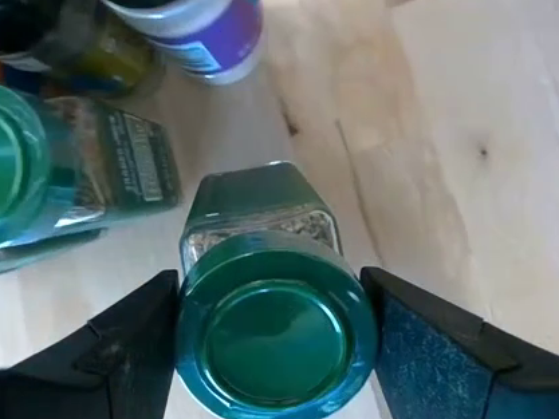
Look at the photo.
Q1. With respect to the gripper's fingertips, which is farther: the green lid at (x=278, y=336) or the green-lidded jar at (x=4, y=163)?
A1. green-lidded jar

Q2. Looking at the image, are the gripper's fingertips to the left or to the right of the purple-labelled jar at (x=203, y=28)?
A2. right

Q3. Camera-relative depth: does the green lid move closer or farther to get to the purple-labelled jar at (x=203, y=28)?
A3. farther

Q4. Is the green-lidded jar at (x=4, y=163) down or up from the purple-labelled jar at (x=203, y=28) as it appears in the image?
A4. down

